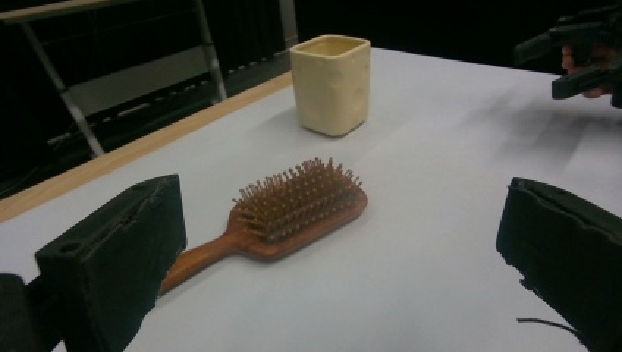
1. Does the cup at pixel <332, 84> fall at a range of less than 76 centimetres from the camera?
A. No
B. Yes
B
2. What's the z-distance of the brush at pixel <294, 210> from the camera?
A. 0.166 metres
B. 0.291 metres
B
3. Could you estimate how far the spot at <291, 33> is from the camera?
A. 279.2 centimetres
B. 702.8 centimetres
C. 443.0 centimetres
A
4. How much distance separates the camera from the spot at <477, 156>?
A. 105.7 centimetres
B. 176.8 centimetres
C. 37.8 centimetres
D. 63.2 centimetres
C
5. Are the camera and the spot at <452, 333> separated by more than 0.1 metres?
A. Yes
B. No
A
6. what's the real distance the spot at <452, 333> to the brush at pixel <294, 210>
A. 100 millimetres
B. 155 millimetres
B
